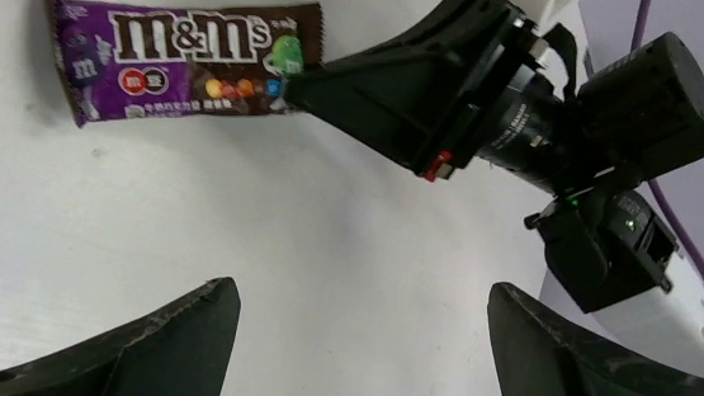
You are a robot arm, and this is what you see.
> left shift needed to align gripper with the dark brown candy pack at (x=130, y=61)? Answer in JSON.
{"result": true}
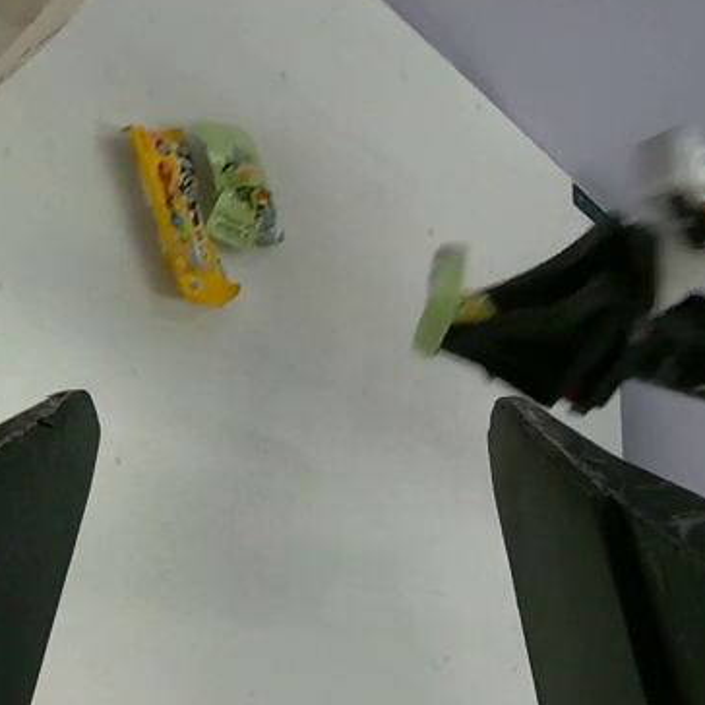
> left shift needed to align gripper with the yellow packet at (x=165, y=161)? Answer in JSON.
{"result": true}
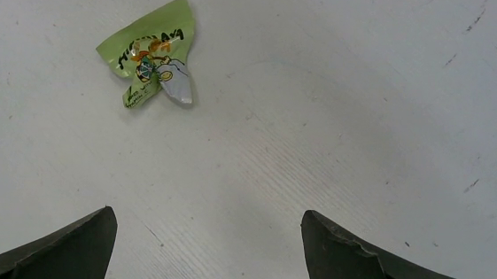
> left shift needed to align gripper with the green packet? Answer in JSON.
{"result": true}
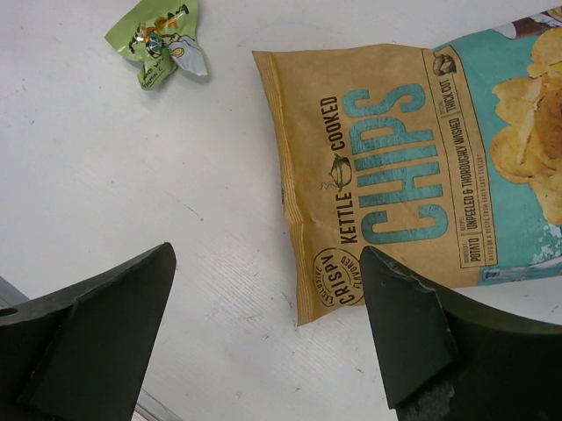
> left shift needed to align gripper with the chip bag at (x=420, y=153)? Answer in JSON.
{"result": false}
